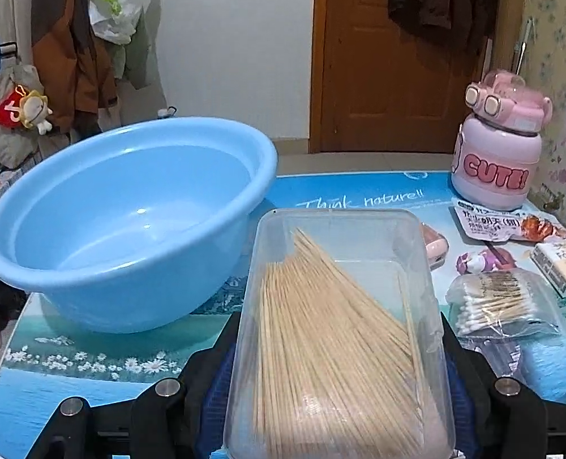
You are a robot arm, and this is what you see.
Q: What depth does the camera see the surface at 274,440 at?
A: ~8.0 cm
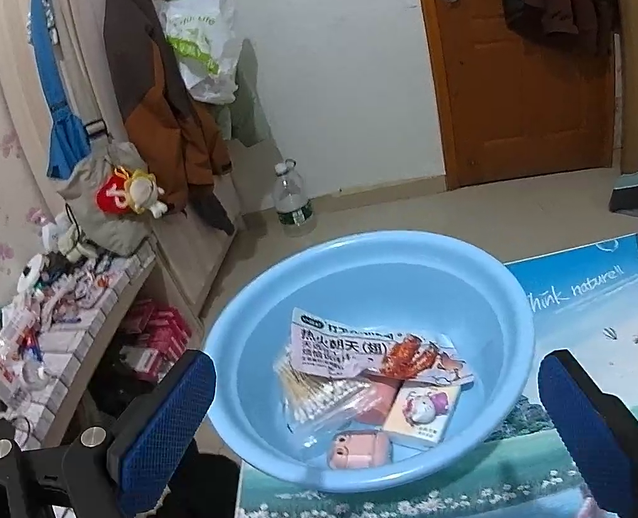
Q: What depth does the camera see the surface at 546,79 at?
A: ~131.8 cm
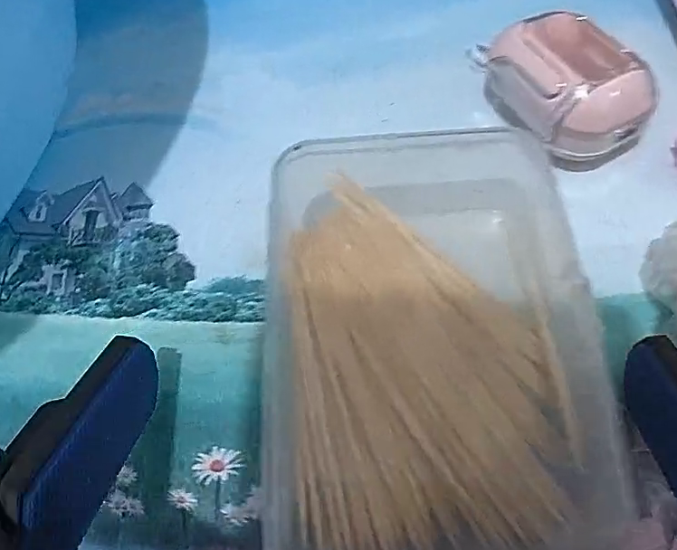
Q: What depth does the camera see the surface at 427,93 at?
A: ~16.3 cm
